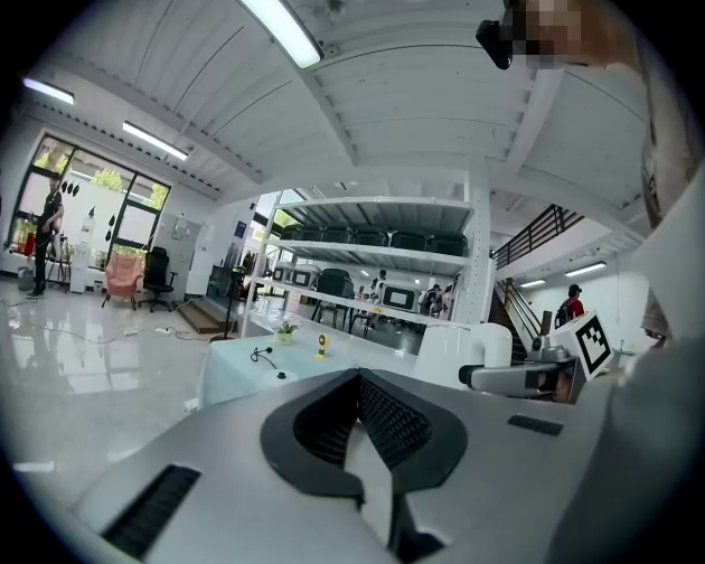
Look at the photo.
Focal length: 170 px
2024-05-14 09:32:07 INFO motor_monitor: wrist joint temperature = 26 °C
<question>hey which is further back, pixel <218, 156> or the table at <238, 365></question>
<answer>pixel <218, 156></answer>
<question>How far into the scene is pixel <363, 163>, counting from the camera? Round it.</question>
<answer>roughly 2.0 m</answer>
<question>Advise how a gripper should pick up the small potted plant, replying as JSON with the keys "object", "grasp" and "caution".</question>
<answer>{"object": "small potted plant", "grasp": "close gently around the sides of the pot", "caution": "keep it upright and avoid crushing the leaves"}</answer>
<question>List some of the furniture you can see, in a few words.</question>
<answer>Pink armchair, black office chair, shelving rack, covered table</answer>
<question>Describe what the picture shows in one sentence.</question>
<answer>A fisheye view over a gripper's dark jaws shows a bright, white-walled room with a shelving rack, a cloth-covered table, chairs, a staircase and a few people.</answer>
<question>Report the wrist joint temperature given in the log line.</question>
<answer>26 °C</answer>
